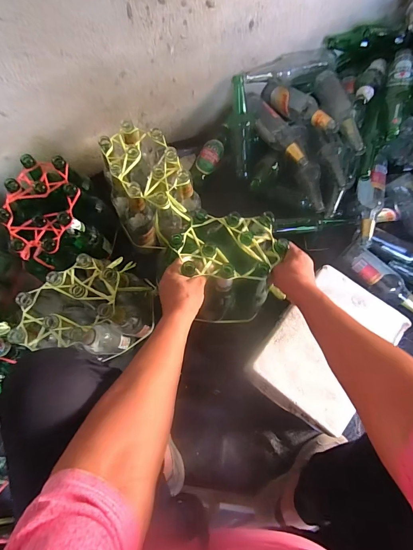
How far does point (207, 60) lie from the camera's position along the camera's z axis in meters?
0.747

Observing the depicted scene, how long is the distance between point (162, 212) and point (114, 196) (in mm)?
140

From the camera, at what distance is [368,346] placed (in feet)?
1.247

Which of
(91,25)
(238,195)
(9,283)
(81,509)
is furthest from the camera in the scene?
(238,195)

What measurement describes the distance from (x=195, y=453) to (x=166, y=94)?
34.66 inches

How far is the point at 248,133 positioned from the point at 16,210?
610 mm

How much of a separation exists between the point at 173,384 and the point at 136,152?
1.697 feet

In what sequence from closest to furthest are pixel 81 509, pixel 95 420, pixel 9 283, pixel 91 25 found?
pixel 81 509 → pixel 95 420 → pixel 91 25 → pixel 9 283

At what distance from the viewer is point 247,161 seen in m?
0.893

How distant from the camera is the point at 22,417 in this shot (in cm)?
35.1

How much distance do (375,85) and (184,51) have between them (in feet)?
1.493

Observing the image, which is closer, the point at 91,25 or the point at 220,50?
the point at 91,25

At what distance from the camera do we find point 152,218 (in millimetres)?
756

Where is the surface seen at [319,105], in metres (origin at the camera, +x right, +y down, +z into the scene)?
(0.298, -0.446, 0.835)

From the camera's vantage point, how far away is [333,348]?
0.437m

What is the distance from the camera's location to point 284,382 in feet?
2.255

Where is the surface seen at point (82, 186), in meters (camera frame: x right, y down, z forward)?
(-0.292, -0.209, 0.750)

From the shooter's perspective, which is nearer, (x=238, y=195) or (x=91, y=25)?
(x=91, y=25)

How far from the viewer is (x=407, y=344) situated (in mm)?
824

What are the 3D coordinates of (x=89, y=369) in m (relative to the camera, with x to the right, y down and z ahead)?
(-0.142, 0.115, 0.385)

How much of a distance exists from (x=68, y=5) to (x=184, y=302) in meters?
0.535

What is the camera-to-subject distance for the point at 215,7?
2.108 ft

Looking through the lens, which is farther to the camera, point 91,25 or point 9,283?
point 9,283
